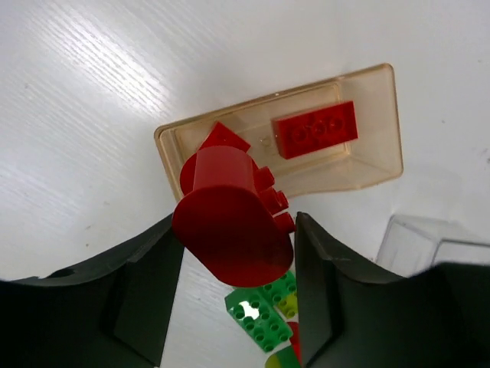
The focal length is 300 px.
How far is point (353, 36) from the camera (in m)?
0.248
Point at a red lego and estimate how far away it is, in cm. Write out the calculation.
Pixel: (308, 132)
Edges: (276, 140), (355, 121)
Apparent span = sqrt((355 - 276)**2 + (140 - 121)**2) = 81 px
Actual span ~ 6.7 cm
Depth = focal length * actual span / apparent span = 300 * 6.7 / 81 = 24.8 cm
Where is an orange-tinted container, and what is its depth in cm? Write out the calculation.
Pixel: (364, 161)
Edges: (271, 94), (298, 194)
Apparent span = sqrt((298 - 271)**2 + (194 - 94)**2) = 104 px
Actual span ~ 9.1 cm
Depth = focal length * actual span / apparent span = 300 * 9.1 / 104 = 26.2 cm
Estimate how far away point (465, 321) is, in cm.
3.1
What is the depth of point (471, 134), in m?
0.294
